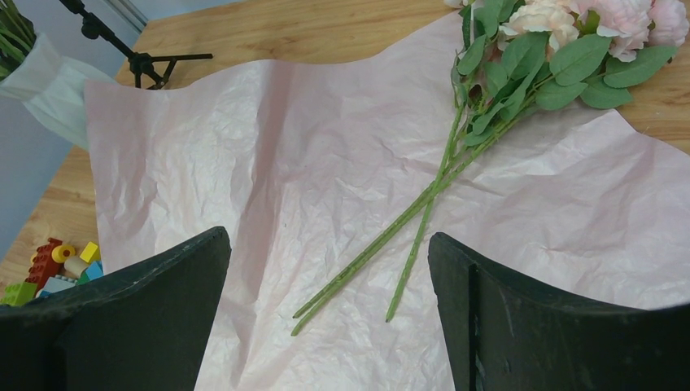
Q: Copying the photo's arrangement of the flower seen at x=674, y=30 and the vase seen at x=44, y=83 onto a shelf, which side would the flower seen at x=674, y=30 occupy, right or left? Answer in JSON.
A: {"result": "right"}
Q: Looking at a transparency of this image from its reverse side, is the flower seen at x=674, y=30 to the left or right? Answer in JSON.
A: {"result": "left"}
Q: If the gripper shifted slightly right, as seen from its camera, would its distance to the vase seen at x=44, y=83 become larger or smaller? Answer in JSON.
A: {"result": "larger"}
